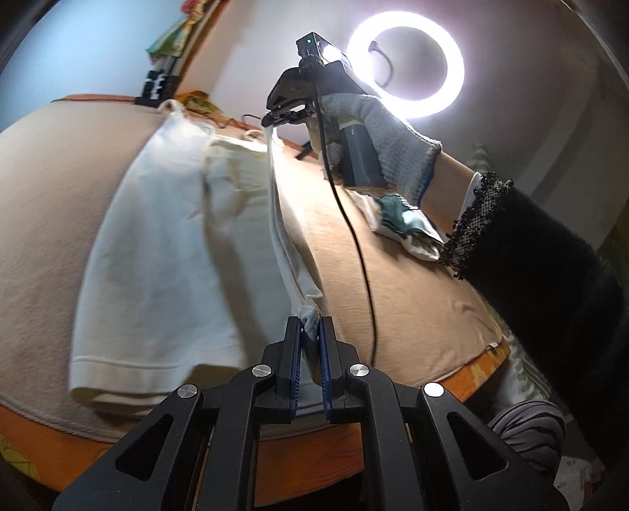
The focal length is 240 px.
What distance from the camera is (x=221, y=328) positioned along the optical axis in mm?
143

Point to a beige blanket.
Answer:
(43, 188)

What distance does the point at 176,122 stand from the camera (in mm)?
300

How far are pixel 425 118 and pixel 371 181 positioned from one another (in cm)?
62.7

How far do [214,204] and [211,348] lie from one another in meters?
0.148

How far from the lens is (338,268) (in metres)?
0.281

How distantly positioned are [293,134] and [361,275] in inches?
18.16

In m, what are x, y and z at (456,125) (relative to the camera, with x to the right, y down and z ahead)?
(0.509, -0.466, 0.622)

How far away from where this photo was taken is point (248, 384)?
0.225 feet

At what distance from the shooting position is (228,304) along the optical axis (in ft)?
0.519

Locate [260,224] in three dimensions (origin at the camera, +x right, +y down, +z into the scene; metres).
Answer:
(-0.050, -0.037, 0.241)

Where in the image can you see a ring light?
[405, 63]

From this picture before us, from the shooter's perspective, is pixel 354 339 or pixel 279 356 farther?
pixel 354 339

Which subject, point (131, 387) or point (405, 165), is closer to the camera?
point (131, 387)

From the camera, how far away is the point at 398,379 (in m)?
0.199

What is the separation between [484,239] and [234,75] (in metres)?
0.573

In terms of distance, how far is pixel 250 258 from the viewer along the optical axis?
20.1 cm

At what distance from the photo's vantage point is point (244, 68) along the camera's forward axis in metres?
0.406
